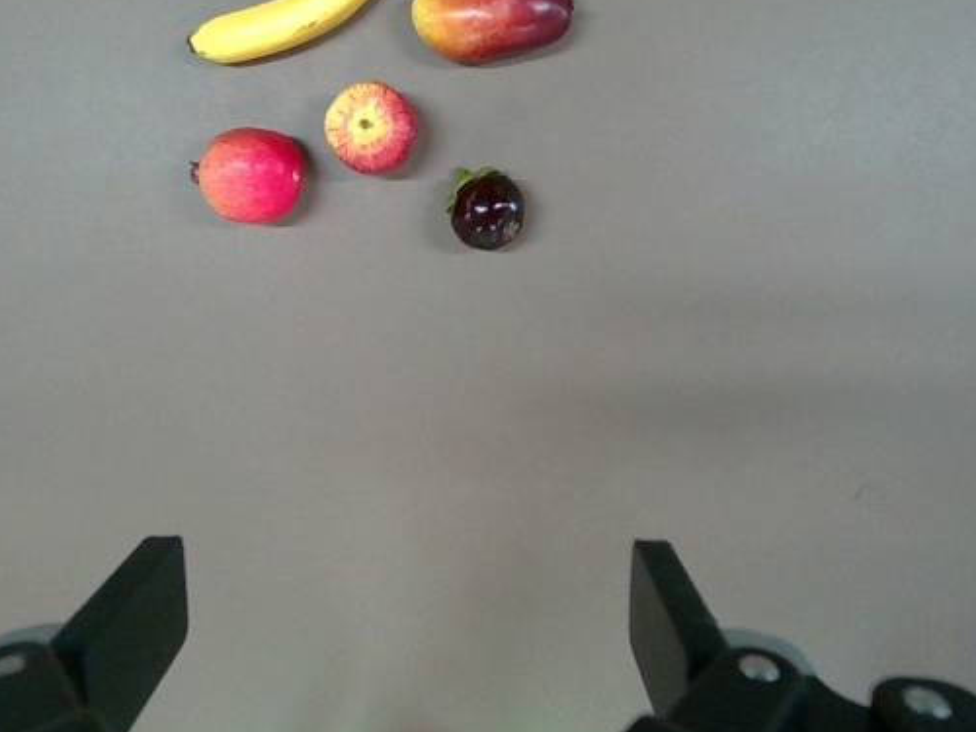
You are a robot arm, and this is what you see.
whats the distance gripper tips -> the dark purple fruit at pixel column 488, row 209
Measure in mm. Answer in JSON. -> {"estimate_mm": 439}
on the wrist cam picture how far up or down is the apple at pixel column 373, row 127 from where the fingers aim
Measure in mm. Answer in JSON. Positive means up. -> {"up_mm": 150}
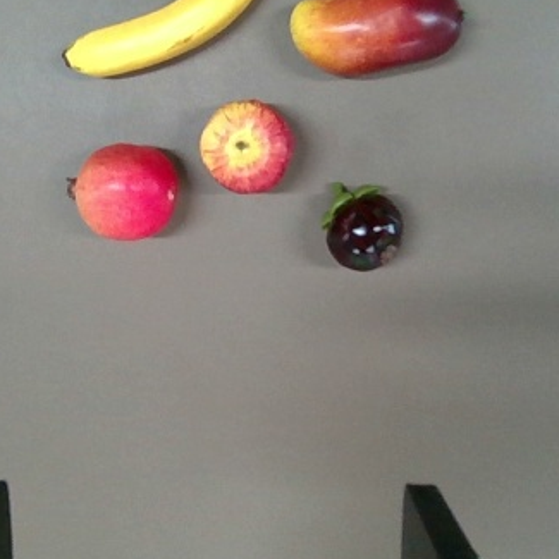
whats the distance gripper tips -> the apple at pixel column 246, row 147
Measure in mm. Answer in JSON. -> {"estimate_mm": 354}
